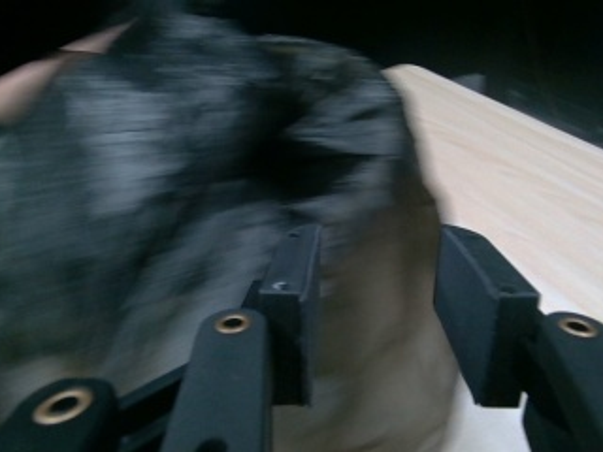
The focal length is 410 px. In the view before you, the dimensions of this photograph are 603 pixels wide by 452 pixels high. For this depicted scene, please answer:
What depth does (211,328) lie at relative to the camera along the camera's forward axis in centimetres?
6.9

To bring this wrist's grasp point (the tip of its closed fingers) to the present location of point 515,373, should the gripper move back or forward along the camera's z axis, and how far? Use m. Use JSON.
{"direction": "back", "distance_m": 0.041}

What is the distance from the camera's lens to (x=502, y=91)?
4.969ft

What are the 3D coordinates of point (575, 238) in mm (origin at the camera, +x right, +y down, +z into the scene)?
(250, 11, 350)

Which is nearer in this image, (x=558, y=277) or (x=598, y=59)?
(x=558, y=277)

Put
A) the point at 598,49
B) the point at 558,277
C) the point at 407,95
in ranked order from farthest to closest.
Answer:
the point at 598,49
the point at 407,95
the point at 558,277

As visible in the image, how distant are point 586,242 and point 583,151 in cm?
15.0

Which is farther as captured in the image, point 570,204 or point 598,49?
point 598,49

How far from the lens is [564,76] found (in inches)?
55.47

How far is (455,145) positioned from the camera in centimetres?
48.7

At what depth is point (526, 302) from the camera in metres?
0.067

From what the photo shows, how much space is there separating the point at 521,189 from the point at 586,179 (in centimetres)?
7.0

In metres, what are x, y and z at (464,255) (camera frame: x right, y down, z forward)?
(0.034, 0.006, 0.084)

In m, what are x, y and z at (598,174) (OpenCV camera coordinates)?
(0.315, -0.055, 0.405)

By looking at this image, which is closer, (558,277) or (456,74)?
(558,277)

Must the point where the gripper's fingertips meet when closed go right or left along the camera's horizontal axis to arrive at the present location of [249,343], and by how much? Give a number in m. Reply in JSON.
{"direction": "left", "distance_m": 0.027}

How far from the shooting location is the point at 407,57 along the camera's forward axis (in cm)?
140.9

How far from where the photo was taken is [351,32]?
127.8cm

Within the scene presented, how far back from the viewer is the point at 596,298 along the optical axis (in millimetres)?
303

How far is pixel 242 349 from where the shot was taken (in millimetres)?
63

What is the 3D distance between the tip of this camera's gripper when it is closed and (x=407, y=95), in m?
0.552

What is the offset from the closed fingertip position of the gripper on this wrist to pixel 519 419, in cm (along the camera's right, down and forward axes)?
(12.2, 11.9, 14.1)

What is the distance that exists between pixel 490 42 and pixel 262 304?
1689 millimetres

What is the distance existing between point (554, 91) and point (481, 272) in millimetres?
1743

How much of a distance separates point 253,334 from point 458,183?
0.415 metres

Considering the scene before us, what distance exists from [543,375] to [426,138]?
0.485 meters

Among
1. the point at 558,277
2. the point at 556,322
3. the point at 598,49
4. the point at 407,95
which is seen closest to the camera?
the point at 556,322
